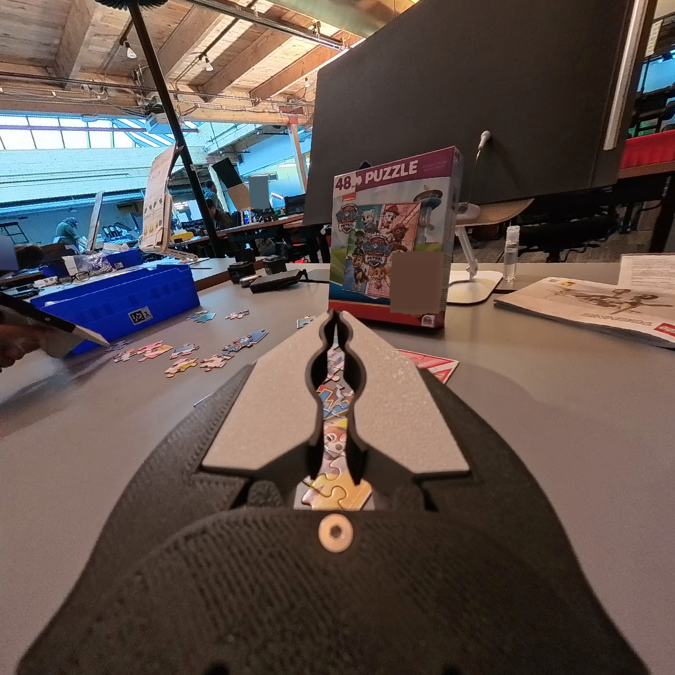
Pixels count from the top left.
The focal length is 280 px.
Looking at this photo, is the spot at pixel 54,447 or the spot at pixel 195,33 farther from where the picture was taken? Answer: The spot at pixel 195,33
What depth does the camera see the spot at pixel 567,221 at? Answer: 1.75 meters
So how far away from us is the spot at pixel 57,513 in this picture? Answer: 0.23 meters
Using depth, how far is the spot at pixel 567,221 from the spot at pixel 57,513? Answer: 2.40 meters
Does the camera see the spot at pixel 174,239 at a greater distance than the spot at pixel 667,297? Answer: Yes
Next, the distance between the spot at pixel 667,297 and the spot at pixel 181,37. Answer: 6.30 meters
What's the depth of the spot at pixel 181,37 in this frame? Answer: 4.10 meters
